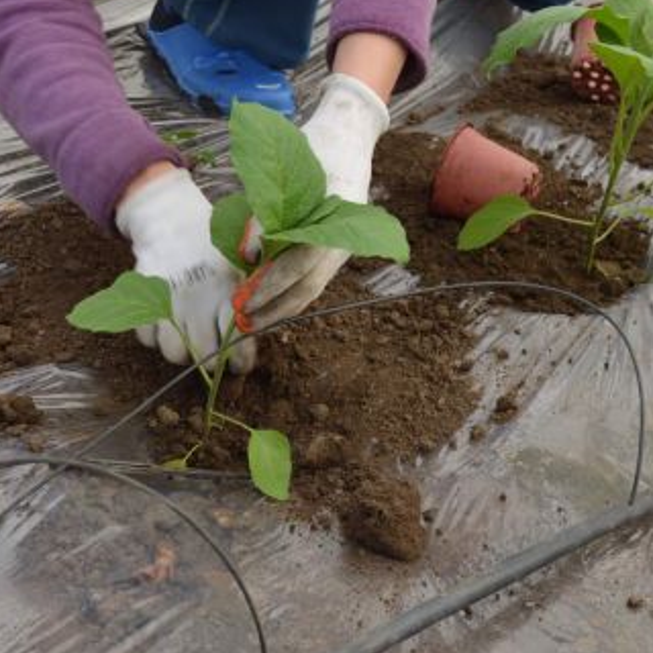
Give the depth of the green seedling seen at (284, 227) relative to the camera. Approx. 1.140 meters
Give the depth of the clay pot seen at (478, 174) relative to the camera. Approx. 1.453 meters
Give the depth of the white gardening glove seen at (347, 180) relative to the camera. Approx. 1.254 meters
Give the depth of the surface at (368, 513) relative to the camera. Approx. 1.211 meters
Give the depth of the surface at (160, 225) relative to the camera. Approx. 1.250 meters
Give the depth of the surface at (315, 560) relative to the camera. Approx. 1.204 meters
